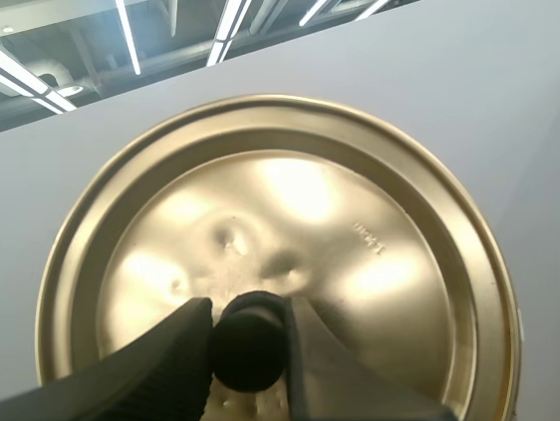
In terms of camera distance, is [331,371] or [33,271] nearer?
[331,371]

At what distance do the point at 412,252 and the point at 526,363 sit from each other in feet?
2.115

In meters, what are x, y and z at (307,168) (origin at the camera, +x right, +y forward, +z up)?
(0.011, 0.154, 0.017)

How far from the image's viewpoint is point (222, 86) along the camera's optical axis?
45.2 centimetres

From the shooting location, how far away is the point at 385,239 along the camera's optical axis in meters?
0.148

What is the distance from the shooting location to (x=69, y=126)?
0.401 meters

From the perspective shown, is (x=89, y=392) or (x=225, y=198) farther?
(x=225, y=198)

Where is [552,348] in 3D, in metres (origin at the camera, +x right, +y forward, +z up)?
(0.464, 0.636, -0.235)

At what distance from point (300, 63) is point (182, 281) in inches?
15.48

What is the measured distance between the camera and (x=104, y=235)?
0.508ft

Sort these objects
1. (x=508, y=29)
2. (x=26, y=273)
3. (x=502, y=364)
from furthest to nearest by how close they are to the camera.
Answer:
(x=508, y=29)
(x=26, y=273)
(x=502, y=364)

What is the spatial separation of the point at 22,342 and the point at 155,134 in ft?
1.248

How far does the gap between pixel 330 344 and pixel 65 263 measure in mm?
115

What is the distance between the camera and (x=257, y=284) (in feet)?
0.492

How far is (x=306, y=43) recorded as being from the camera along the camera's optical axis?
48.2 centimetres

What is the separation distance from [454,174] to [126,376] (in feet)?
1.847

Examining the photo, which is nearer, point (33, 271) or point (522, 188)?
point (33, 271)

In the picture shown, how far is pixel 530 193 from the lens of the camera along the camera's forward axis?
23.41 inches

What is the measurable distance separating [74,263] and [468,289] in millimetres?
149

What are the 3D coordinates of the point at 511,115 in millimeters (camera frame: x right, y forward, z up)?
(350, 574, 144)

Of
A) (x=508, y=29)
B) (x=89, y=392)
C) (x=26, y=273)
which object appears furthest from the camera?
(x=508, y=29)

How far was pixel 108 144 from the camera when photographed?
0.412 meters

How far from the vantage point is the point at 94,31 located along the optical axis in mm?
1706
